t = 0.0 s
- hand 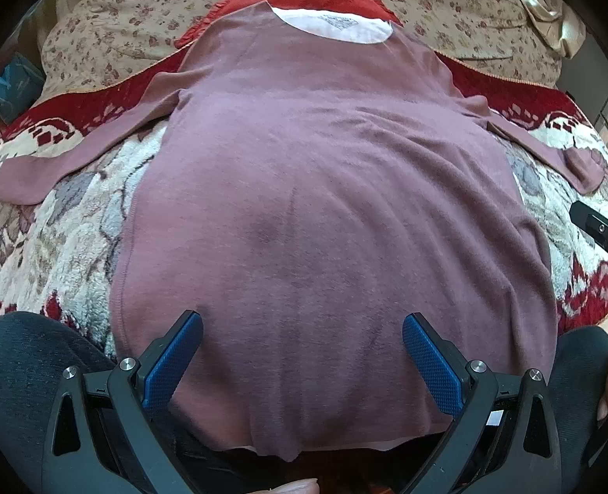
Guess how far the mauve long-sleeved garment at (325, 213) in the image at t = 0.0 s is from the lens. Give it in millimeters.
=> 147 millimeters
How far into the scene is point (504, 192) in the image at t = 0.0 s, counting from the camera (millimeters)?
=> 154 millimeters
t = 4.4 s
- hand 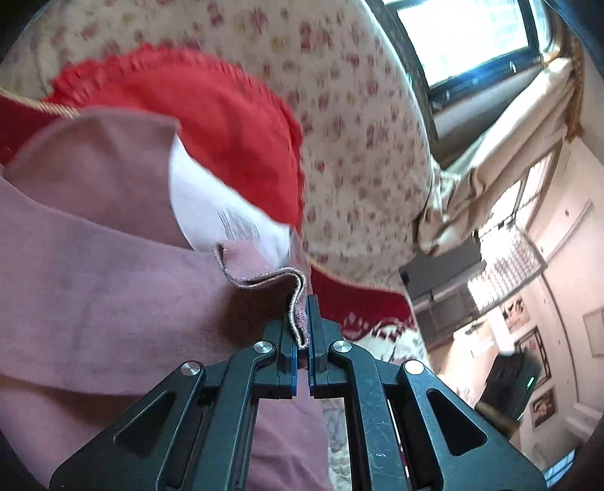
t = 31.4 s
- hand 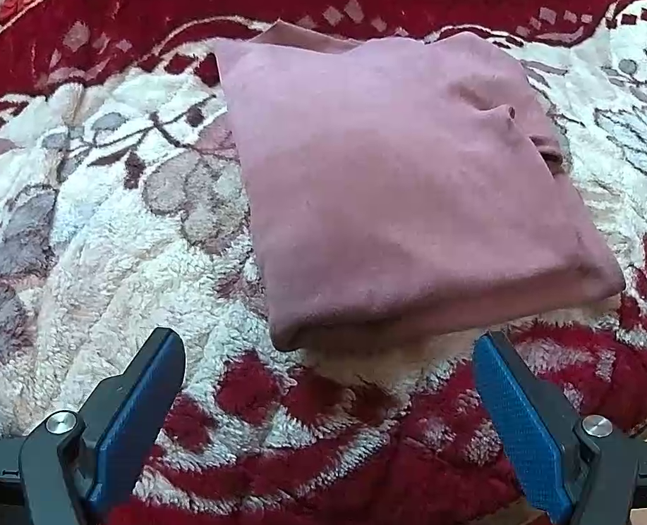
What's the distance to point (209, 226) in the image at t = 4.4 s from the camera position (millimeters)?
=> 191 millimeters
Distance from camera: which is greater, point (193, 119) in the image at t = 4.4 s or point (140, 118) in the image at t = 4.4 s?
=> Point (193, 119) in the image at t = 4.4 s
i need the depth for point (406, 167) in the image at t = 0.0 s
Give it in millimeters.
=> 164 millimeters
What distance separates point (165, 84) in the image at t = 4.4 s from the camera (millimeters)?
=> 148 millimeters
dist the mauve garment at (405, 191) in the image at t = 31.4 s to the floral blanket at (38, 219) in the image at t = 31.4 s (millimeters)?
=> 222 millimeters
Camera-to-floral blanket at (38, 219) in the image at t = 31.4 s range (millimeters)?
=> 230 millimeters
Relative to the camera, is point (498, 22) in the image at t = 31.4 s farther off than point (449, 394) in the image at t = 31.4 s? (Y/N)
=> Y
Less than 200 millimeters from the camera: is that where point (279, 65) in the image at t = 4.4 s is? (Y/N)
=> N
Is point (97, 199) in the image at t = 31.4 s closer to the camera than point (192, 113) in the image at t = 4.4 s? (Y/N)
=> N
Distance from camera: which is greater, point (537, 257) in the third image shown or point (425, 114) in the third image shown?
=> Point (425, 114) in the third image shown
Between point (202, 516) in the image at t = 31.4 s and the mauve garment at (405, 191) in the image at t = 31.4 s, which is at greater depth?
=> The mauve garment at (405, 191) in the image at t = 31.4 s
